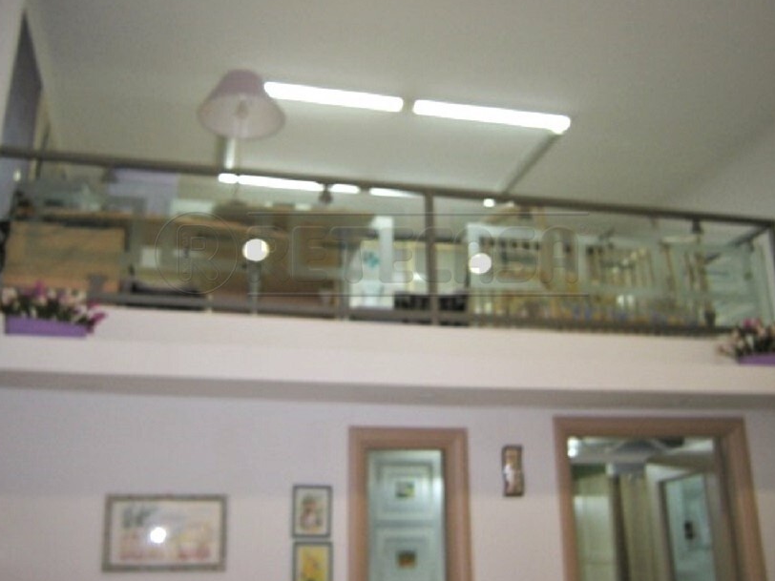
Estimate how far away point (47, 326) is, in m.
4.147
